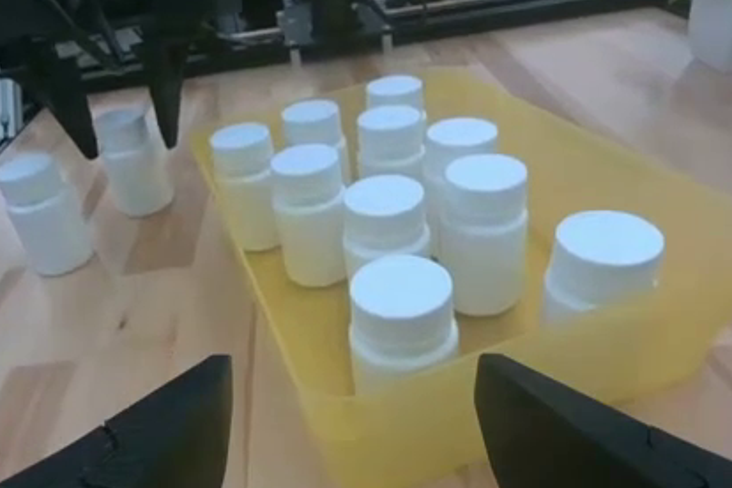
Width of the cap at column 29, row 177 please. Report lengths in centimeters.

3.5 centimeters

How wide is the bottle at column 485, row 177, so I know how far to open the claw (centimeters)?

3.7 centimeters

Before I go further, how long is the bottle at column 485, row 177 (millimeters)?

77 millimeters

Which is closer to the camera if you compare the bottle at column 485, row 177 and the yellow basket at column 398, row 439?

the yellow basket

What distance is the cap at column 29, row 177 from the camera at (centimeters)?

33.8 centimeters

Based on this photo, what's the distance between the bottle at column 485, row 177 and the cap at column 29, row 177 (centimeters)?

25.8 centimeters

